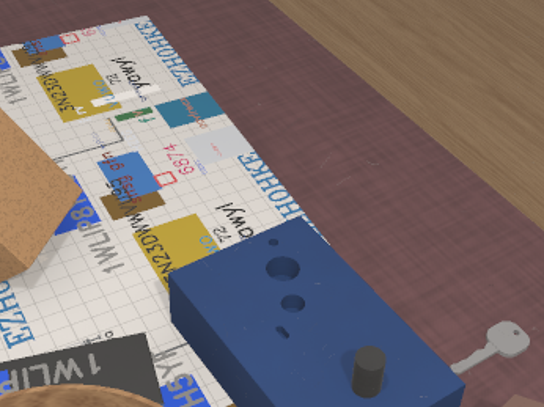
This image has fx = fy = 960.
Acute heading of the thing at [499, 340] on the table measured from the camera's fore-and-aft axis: 56 degrees
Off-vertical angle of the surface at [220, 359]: 0 degrees
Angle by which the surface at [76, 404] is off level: 87 degrees
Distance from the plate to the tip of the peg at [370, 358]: 22 mm
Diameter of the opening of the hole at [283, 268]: 19 mm
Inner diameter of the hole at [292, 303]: 13 mm
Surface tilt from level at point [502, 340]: 1 degree
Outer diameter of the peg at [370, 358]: 15 mm
